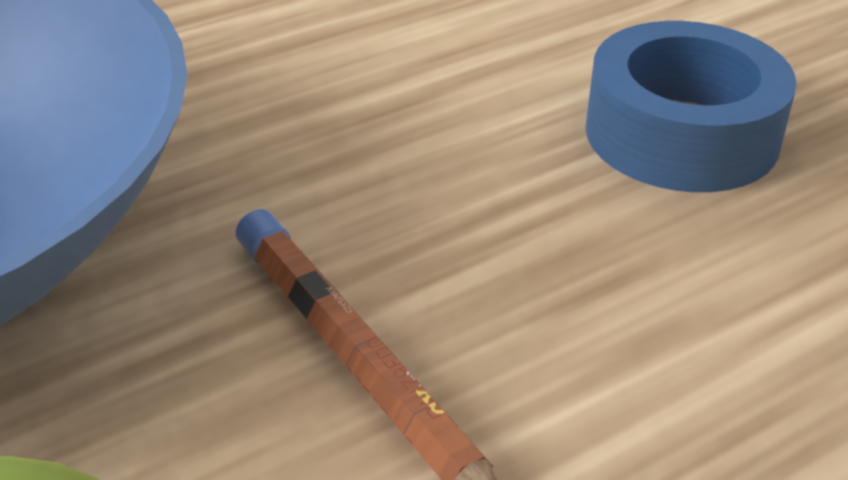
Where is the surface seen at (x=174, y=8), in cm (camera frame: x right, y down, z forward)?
(-7.3, -6.7, 34.6)

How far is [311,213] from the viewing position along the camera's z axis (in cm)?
27.3

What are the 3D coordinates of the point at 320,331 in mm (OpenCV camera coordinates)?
(-20, 18, 235)

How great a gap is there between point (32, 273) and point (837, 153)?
19.5 centimetres

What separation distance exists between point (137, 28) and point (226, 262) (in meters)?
0.056

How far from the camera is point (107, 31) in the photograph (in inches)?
10.77

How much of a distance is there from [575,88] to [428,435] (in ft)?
0.444

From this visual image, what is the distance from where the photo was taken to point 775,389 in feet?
0.761

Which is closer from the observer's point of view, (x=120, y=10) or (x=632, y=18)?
(x=120, y=10)

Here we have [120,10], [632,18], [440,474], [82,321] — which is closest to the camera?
[440,474]

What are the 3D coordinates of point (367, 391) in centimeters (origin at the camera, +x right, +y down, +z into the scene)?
(-1.1, 2.8, 22.3)

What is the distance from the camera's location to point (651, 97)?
27.8cm

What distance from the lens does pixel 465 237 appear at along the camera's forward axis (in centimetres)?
26.7

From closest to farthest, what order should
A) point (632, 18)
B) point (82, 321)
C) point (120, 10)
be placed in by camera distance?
1. point (82, 321)
2. point (120, 10)
3. point (632, 18)

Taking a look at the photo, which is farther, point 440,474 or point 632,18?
point 632,18

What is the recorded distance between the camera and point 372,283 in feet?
0.834

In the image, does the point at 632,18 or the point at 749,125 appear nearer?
the point at 749,125

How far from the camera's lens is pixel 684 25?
305 millimetres

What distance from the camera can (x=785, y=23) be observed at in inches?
13.60

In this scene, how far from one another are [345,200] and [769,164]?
0.334 ft

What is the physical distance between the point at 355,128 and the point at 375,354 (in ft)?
0.295

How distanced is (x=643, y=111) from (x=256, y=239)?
0.305 feet

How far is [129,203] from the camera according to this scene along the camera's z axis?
221 mm
